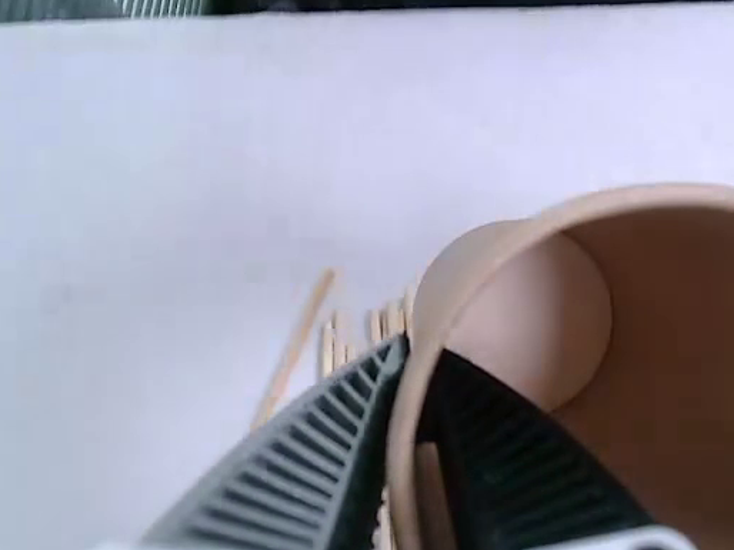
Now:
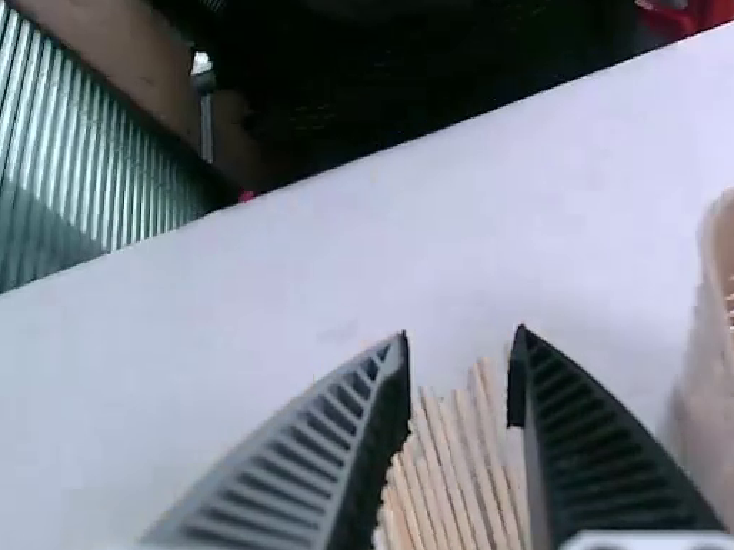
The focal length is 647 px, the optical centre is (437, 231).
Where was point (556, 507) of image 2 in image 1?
on the gripper
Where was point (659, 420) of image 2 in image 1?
hidden
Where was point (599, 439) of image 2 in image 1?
on the gripper
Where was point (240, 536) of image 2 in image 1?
on the gripper
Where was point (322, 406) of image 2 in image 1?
on the gripper
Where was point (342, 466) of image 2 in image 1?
on the gripper
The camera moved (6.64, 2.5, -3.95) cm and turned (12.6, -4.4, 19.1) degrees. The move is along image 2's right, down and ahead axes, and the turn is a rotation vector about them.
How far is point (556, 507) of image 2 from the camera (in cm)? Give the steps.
Match in image 1: it moves with the camera, so can't triangulate
Depth ~ 8.8 cm
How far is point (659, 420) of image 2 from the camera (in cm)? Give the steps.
Match in image 1: hidden, so can't triangulate
Depth ~ 30.4 cm
